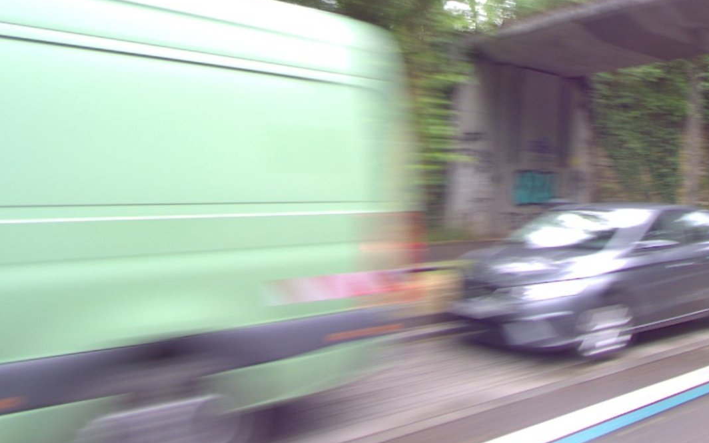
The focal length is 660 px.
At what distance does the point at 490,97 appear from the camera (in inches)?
641

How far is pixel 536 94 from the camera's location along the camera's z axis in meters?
16.7

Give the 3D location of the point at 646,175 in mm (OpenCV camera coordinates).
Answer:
(9797, -1465, 21018)

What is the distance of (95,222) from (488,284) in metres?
3.85

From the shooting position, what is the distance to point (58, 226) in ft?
10.3

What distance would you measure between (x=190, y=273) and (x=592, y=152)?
677 inches

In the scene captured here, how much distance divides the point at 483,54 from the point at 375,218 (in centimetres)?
1292

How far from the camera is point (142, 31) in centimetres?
342

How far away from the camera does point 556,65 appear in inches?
655

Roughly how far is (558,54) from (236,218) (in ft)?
44.8

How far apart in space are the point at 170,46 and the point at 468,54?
13.1 metres

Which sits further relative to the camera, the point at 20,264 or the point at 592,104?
the point at 592,104

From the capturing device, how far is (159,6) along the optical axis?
3.48 meters

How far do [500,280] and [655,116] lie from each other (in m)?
18.3

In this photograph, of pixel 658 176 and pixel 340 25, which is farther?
pixel 658 176

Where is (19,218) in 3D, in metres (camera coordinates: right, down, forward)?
(-1.40, -0.02, 3.04)

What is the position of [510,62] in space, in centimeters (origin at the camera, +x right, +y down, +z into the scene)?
(393, -384, 1615)

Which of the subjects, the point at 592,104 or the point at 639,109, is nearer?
the point at 592,104

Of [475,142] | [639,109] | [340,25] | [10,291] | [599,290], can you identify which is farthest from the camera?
[639,109]

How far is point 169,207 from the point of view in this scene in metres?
3.44

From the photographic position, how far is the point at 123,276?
3.29 metres

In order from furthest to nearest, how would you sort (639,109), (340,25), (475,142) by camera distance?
(639,109)
(475,142)
(340,25)

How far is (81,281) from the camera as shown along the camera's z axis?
3.17 meters
